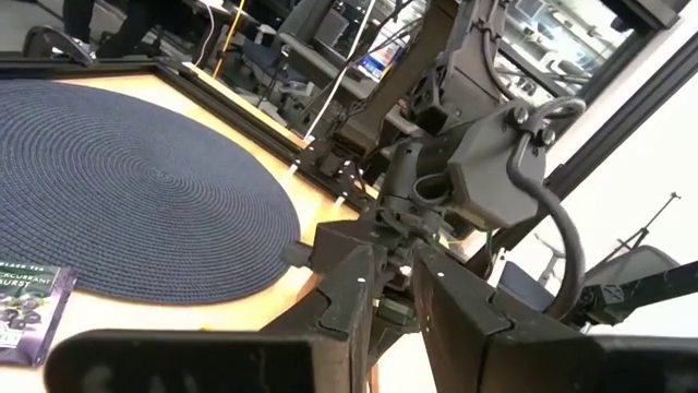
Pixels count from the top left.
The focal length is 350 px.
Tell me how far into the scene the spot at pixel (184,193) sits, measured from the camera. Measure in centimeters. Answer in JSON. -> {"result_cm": 43.1}
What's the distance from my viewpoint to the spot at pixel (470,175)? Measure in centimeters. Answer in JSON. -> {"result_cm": 19.8}
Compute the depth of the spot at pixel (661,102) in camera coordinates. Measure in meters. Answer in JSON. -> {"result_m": 0.555}
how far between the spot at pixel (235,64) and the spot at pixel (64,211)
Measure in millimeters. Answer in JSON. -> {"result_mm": 2881}
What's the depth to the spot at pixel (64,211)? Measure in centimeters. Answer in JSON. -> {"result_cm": 31.2}
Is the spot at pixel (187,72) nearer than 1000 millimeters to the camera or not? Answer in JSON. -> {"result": true}
